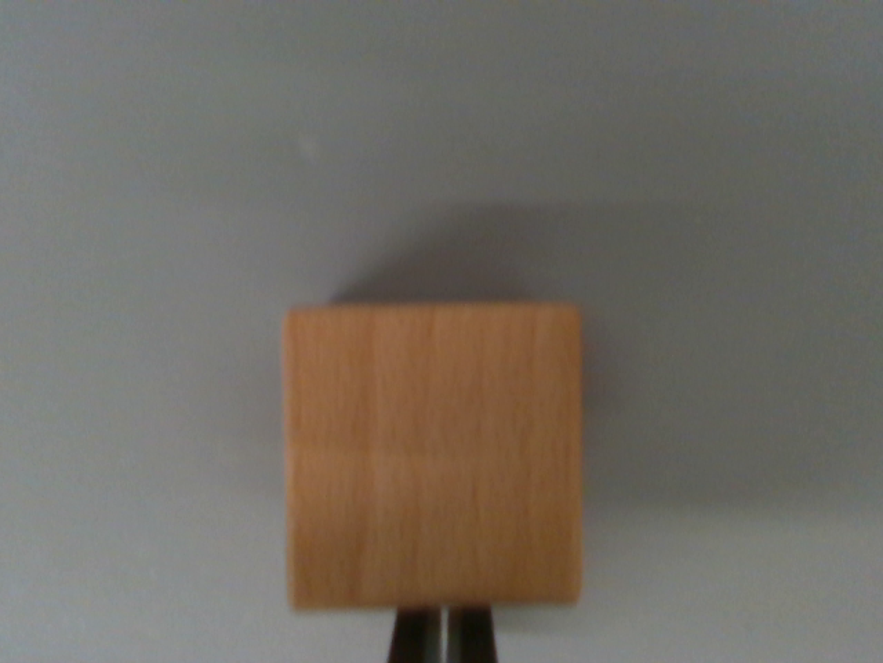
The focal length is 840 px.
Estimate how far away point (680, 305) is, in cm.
16.4
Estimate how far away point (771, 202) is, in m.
0.164
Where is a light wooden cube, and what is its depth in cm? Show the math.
Location: (433, 417)
Endpoints: (431, 305), (436, 604)
Span in the image = sqrt((436 - 431)**2 + (604 - 305)**2) = 299 px
Real span ~ 4.4 cm
Distance from the camera = focal length * real span / span in the image = 840 * 4.4 / 299 = 12.4 cm
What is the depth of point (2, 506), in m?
0.163
